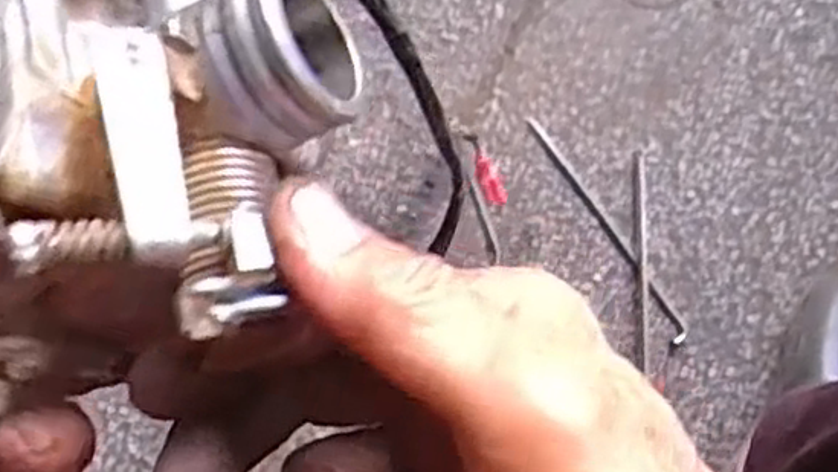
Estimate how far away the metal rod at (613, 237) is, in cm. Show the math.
Opposite edges: (539, 121), (685, 347)
Physical span ≈ 16.7 cm
Span in pixels = √((685 - 539)² + (347 - 121)²) = 269 px
Focal length ≈ 1040 px
Distance = focal length · physical span / span in pixels = 1040 · 16.7 / 269 = 64.6 cm
